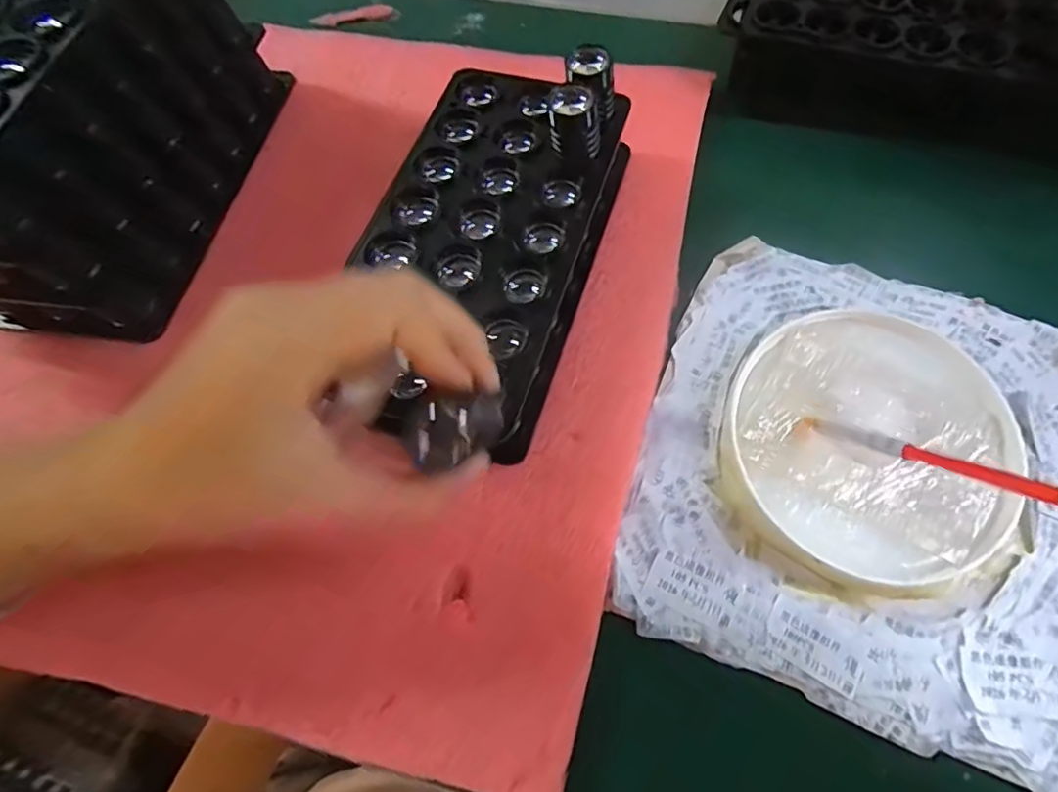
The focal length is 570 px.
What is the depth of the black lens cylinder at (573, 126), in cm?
26.9
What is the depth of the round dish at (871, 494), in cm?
25.1
